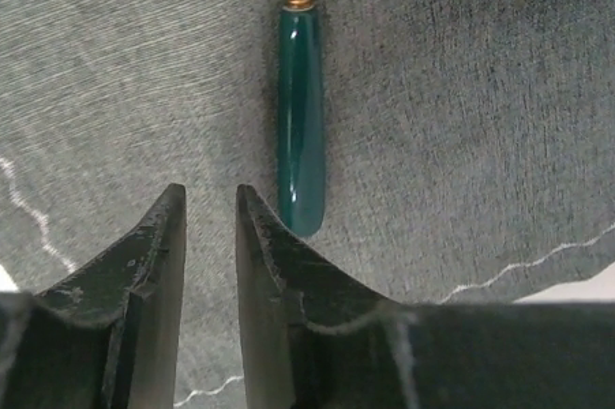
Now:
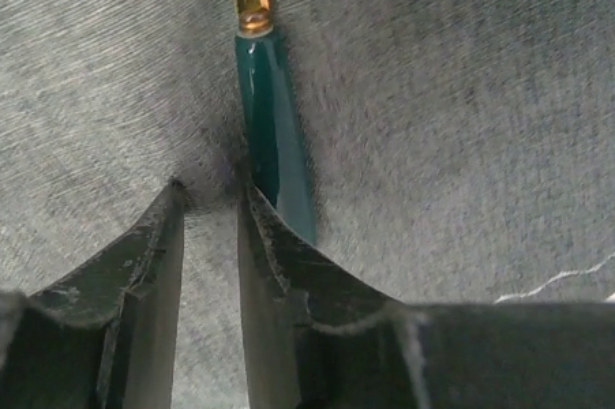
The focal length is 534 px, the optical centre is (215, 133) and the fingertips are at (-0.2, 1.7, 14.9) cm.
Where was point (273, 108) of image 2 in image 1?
[307, 74]
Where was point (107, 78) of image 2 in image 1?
[195, 37]
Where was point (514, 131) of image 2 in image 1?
[526, 108]
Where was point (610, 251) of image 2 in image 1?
[604, 226]
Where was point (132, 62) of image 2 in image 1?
[219, 24]
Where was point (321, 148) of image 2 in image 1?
[355, 102]
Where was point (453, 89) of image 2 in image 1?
[477, 67]
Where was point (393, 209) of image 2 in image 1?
[416, 167]
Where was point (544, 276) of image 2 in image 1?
[547, 247]
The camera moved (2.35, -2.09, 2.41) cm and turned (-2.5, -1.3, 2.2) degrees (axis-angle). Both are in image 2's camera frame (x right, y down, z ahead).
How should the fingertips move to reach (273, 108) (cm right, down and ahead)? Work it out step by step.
In image 1: (307, 74)
Lens distortion: small
With the camera's turn undone = (307, 74) rotated by (2.5, 1.3, -2.2) degrees = (317, 46)
Shift in y = 46 - 108 = -62 px
Pixels from centre = 46 - 133 = -87 px
Depth = (focal length * move down - pixels from centre * move ahead) / shift = (534 * (-2.09) - (-87) * 2.41) / (-62) = (-1116.06 - (-209.67)) / (-62) = -906.39 / (-62) = 14.6 cm
Right of the camera = (x - centre x) * depth / focal length = (273 - 215) * 14.6 / 534 = 1.6 cm
Down from the camera = (y - centre y) * depth / focal length = (108 - 133) * 14.6 / 534 = -0.7 cm
From the fingertips = (right, down, depth) - fingertips = (1.6, -0.7, 14.6) - (-0.2, 1.7, 14.9) = (1.8, -2.4, -0.3) cm
Would closing now pinch that exact spot? no
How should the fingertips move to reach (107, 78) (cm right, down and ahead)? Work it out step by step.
In image 1: (195, 37)
Lens distortion: small
With the camera's turn undone = (195, 37) rotated by (2.5, 1.3, -2.2) degrees = (203, 13)
Shift in x = 203 - 107 = 96 px
Pixels from centre = 203 - 215 = -12 px
Depth = (focal length * move right - pixels from centre * move ahead) / shift = (534 * 2.35 - (-12) * 2.41) / 96 = (1254.9 - (-28.92)) / 96 = 1283.82 / 96 = 13.4 cm
Right of the camera = (x - centre x) * depth / focal length = (107 - 215) * 13.4 / 534 = -2.7 cm
Down from the camera = (y - centre y) * depth / focal length = (78 - 133) * 13.4 / 534 = -1.4 cm
From the fingertips = (right, down, depth) - fingertips = (-2.7, -1.4, 13.4) - (-0.2, 1.7, 14.9) = (-2.5, -3.1, -1.5) cm
Would closing now pinch that exact spot? no
